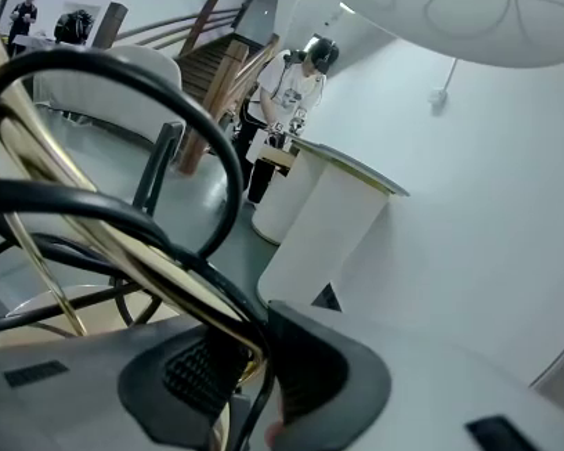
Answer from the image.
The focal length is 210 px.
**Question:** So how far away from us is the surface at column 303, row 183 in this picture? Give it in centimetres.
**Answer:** 134.4 cm.

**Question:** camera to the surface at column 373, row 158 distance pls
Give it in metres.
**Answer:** 1.342 m.

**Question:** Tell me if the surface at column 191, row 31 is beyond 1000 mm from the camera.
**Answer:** Yes.

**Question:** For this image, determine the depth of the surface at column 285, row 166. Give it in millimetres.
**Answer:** 1390 mm.

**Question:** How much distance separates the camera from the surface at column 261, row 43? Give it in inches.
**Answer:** 149.4 in.

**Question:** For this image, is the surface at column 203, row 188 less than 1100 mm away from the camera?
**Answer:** No.

